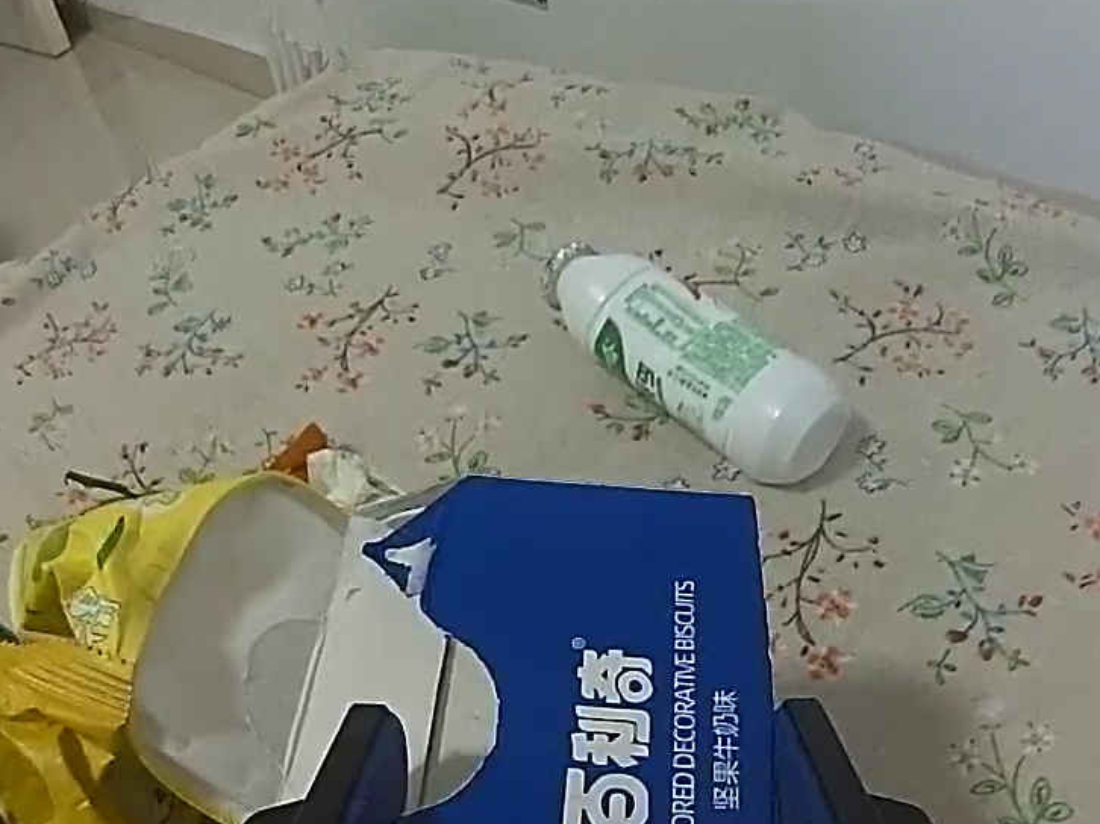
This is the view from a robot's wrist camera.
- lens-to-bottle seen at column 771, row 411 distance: 27.0 centimetres
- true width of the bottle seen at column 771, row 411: 3.8 centimetres
